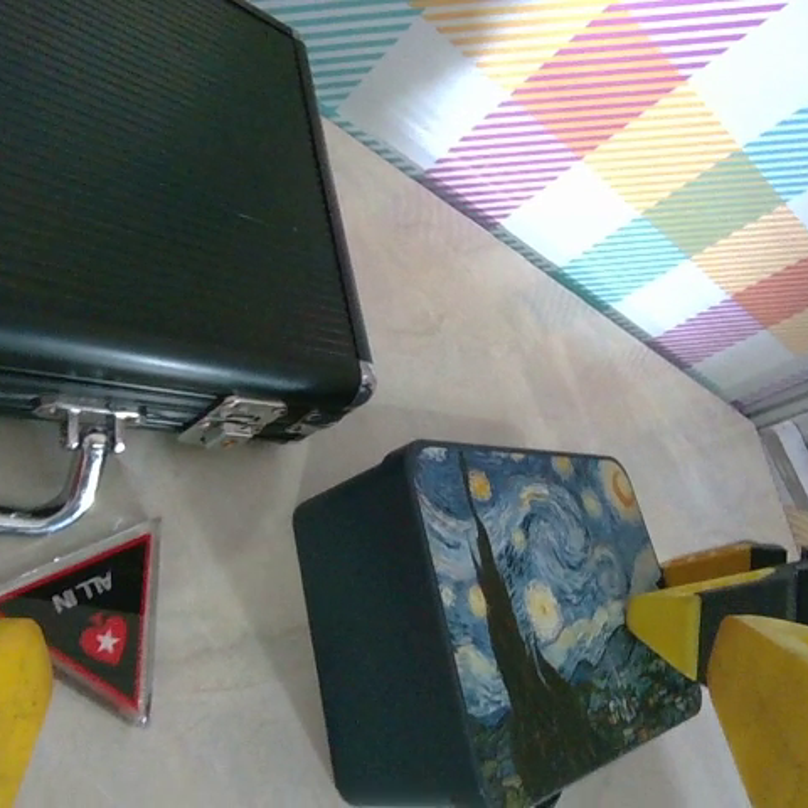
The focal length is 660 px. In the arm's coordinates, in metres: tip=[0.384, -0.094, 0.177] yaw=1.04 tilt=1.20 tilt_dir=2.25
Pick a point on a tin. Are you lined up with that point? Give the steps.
Tin: pixel (517, 623)
Spot straight below the gripper: (13, 761)
Gap right in the image ~ 0.142 m
Gap up in the image ~ 0.049 m
Image right, in the arm's axes = (cos(yaw), sin(yaw)) = (cos(1.04), sin(1.04)) = (0.506, 0.862)
Image up, in the arm's axes = (-sin(yaw), cos(yaw)) = (-0.862, 0.506)
Move = gap right * image right + gap up * image up = 0.142 * (0.506, 0.862) + 0.049 * (-0.862, 0.506) = (0.030, 0.147) m
Goal = tip + move = (0.384, -0.094) + (0.030, 0.147) = (0.414, 0.053) m
Length of the move = sqrt(0.030**2 + 0.147**2) = 0.150 m
Lined up (within 0.02 m)? 0.150 >= 0.02, so no
